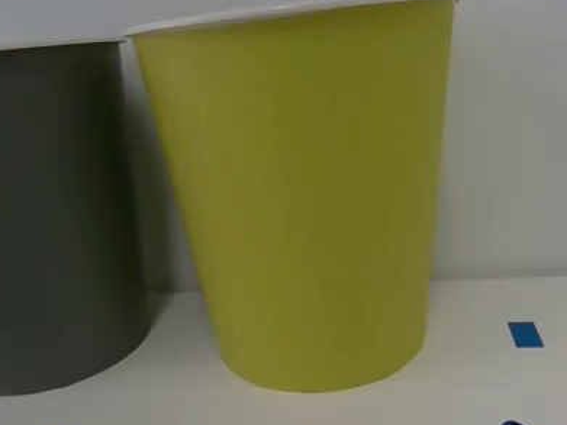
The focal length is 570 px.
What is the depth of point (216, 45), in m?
0.276
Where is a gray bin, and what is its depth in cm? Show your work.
Location: (42, 257)
Opposite edges: (18, 50), (49, 388)
Span in the image = sqrt((49 - 18)^2 + (388 - 50)^2) = 339 px
Real span ≈ 22.9 cm
Distance = focal length * real span / span in the image = 570 * 22.9 / 339 = 38.5 cm
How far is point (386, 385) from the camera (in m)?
0.376
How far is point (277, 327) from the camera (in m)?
0.357
